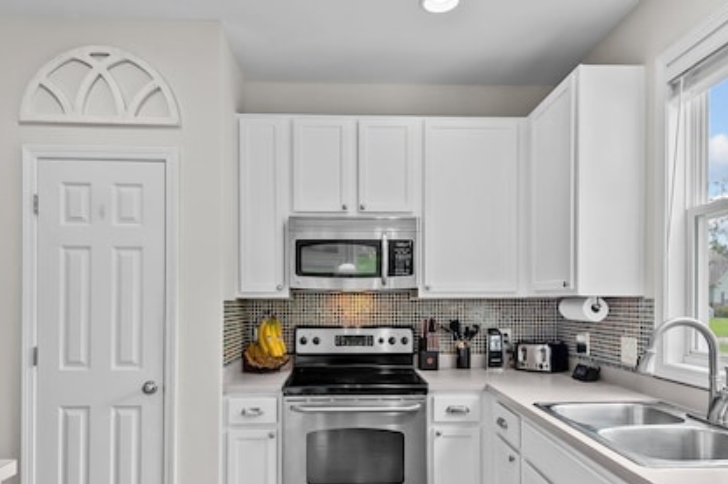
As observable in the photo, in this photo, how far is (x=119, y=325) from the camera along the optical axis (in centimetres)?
270

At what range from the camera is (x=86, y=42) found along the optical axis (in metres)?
2.80

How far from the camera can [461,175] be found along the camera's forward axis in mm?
3307

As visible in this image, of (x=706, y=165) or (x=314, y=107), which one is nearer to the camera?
(x=706, y=165)

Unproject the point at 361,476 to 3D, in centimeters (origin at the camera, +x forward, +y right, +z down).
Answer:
(279, -1, 118)

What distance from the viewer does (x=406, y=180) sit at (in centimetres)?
329

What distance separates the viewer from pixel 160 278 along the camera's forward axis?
2.73 metres

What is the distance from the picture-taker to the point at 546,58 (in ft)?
10.7

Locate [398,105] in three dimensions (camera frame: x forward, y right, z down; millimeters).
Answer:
(3639, 212, -839)

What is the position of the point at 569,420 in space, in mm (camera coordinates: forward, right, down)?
(2019, 741, 645)

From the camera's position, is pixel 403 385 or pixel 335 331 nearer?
pixel 403 385

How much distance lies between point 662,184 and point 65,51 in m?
2.76

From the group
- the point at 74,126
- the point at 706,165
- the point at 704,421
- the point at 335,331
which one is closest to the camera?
the point at 704,421

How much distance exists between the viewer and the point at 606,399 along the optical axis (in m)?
2.35

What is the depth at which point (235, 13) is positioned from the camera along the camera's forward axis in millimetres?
2754

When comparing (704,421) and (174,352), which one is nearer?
(704,421)

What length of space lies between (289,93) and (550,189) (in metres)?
1.69

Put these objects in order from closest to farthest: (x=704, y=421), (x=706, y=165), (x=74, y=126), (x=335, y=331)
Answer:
(x=704, y=421), (x=706, y=165), (x=74, y=126), (x=335, y=331)

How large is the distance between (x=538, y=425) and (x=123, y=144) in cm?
224

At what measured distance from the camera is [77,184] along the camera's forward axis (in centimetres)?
274

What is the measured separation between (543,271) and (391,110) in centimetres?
139

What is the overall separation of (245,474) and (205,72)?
1980 millimetres

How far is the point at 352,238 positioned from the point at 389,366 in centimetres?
84
